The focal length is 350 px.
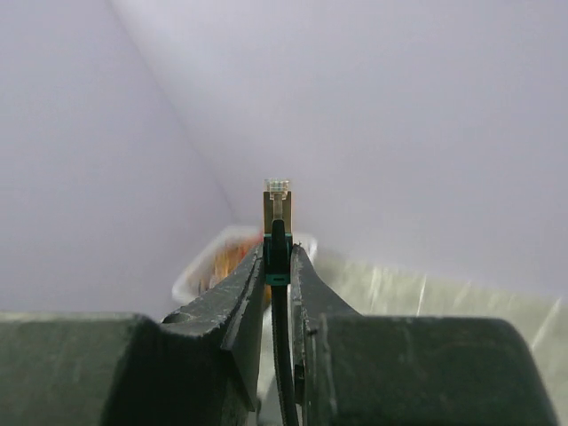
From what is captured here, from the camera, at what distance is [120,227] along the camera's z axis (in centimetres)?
83.9

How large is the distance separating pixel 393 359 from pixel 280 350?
11.0 centimetres

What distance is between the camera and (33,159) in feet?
2.262

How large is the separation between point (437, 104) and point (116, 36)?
706 mm

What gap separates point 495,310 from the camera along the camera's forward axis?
0.656m

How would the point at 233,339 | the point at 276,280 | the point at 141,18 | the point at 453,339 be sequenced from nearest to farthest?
the point at 453,339, the point at 233,339, the point at 276,280, the point at 141,18

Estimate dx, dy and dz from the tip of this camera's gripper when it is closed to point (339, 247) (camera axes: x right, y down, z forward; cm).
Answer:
(13.1, 7.4, 75.4)

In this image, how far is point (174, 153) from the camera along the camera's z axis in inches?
36.77

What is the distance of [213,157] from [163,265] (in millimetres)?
321

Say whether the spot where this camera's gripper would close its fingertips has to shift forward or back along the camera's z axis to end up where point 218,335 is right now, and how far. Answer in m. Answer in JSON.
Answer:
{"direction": "back", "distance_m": 0.093}

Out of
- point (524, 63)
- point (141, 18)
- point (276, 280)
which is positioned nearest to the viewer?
point (276, 280)

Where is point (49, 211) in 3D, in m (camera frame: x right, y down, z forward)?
(-0.503, 0.001, 0.721)

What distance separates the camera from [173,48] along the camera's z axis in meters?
0.750

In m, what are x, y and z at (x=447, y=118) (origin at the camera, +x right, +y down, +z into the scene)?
(0.238, -0.140, 0.525)

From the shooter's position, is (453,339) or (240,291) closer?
(453,339)

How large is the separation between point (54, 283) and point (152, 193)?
0.295 meters

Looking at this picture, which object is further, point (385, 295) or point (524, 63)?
point (385, 295)

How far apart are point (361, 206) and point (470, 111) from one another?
0.309m

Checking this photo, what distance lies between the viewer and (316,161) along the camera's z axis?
2.435 ft

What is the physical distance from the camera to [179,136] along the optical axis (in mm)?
941

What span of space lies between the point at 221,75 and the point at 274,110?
13.6 centimetres

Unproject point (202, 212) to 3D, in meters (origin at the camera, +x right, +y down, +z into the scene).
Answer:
(-0.256, 0.004, 1.019)

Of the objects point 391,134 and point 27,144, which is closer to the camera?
point 391,134

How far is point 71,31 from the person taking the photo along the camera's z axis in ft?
2.331

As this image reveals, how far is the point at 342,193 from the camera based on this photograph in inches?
30.08

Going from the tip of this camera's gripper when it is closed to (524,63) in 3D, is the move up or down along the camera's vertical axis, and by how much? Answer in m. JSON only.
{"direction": "up", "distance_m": 0.201}

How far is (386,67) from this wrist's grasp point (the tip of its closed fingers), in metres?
0.467
